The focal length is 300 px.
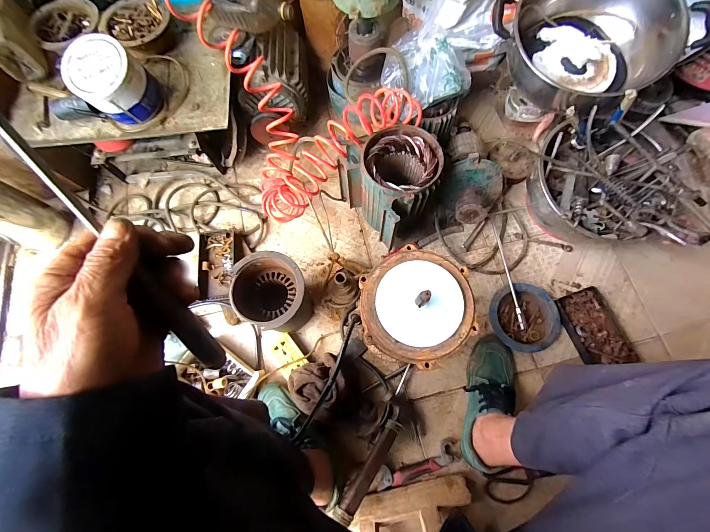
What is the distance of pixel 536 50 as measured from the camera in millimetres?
745

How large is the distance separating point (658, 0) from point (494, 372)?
882 millimetres

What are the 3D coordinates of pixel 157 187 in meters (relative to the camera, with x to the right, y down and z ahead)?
(-0.548, -0.219, 0.847)

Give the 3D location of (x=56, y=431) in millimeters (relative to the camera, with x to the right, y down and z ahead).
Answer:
(-146, 81, 149)

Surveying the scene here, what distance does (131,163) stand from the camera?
89.7 cm

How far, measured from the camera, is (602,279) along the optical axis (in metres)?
0.751

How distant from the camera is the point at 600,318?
697mm

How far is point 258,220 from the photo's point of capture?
0.824 m

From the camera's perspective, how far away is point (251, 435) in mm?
353

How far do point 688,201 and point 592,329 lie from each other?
0.343 meters

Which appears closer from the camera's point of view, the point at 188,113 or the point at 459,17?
the point at 188,113

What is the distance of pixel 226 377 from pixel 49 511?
0.538 meters

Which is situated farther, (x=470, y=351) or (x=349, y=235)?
(x=349, y=235)

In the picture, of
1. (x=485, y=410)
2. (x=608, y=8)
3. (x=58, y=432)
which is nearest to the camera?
(x=58, y=432)

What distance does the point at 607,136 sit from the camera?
74.8 cm

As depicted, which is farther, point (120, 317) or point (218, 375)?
point (218, 375)

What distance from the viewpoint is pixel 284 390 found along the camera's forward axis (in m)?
0.647

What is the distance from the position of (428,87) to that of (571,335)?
0.651m

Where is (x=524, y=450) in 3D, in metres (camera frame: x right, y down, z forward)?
(0.262, 0.284, 0.468)

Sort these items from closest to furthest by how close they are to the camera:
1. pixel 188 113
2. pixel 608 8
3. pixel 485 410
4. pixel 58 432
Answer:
1. pixel 58 432
2. pixel 485 410
3. pixel 188 113
4. pixel 608 8

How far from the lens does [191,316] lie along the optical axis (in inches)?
9.52

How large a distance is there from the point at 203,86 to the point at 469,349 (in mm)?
843

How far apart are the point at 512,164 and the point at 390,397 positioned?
680 millimetres
